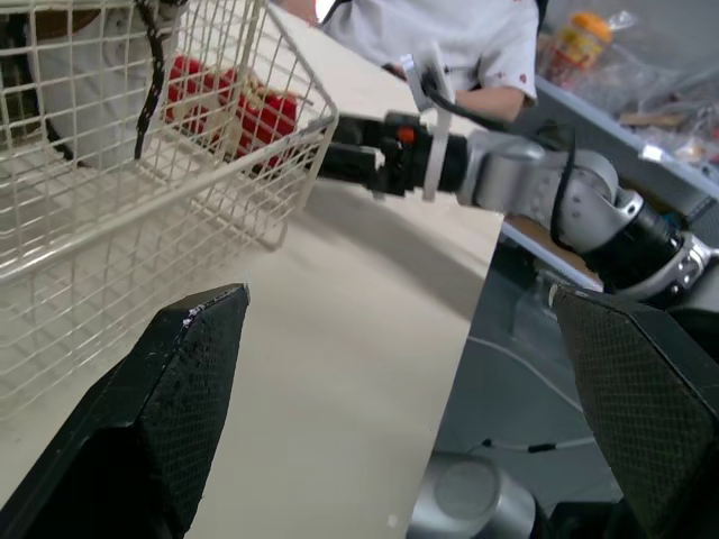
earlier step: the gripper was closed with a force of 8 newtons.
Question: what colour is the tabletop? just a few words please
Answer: off-white

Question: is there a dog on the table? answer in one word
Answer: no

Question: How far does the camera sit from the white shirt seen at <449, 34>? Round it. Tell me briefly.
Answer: Maybe 99 cm.

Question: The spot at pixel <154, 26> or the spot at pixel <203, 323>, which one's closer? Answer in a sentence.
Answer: The spot at pixel <203, 323> is in front.

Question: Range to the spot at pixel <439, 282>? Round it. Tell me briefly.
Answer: Depth: 37 cm.

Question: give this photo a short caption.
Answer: robot arm by a wire basket

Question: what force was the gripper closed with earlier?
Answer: it was closed with a force of 8 newtons.

